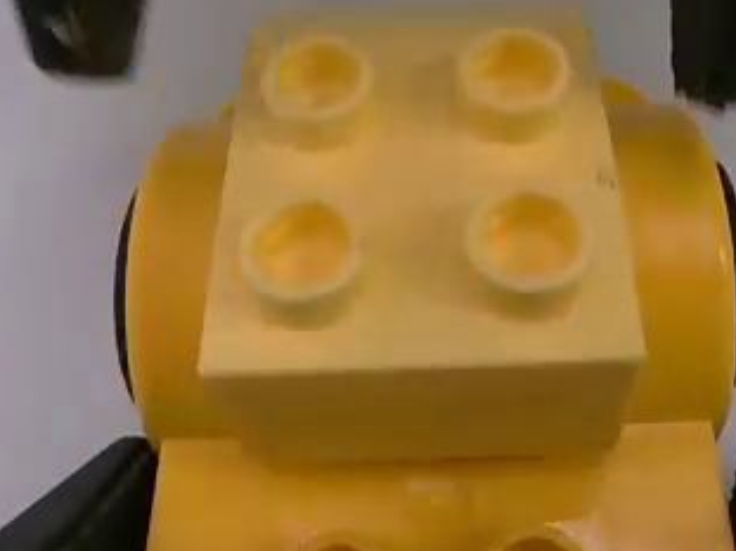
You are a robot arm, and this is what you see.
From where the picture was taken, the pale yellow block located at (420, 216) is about 7.5 centimetres away.
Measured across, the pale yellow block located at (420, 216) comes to 3.3 centimetres.
